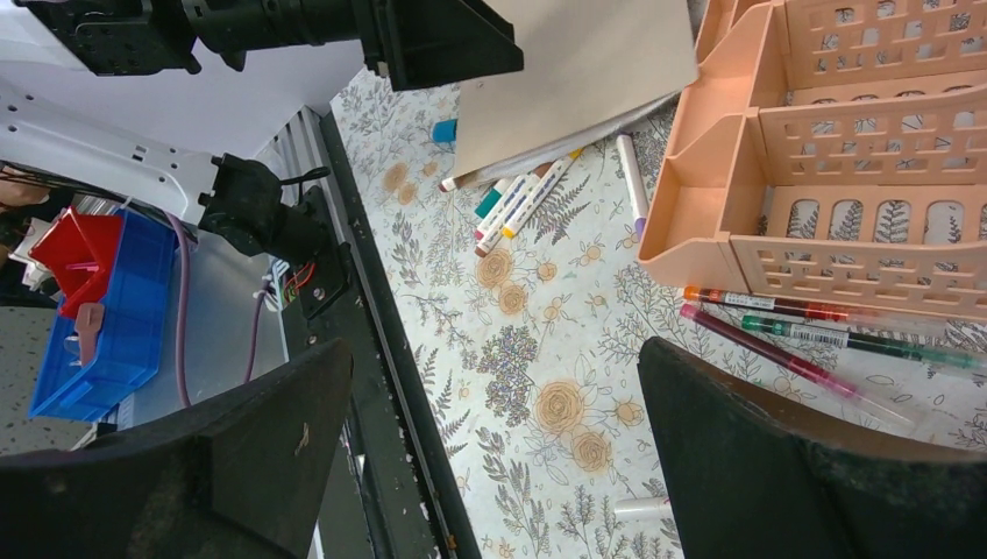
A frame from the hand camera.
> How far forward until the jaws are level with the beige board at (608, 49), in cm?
Around 36.9 centimetres
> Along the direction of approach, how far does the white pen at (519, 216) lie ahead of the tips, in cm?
Around 26.0 centimetres
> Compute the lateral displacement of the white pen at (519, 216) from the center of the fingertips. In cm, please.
Right: 2.0 centimetres
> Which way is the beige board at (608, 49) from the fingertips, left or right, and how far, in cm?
Right: 9.9 centimetres
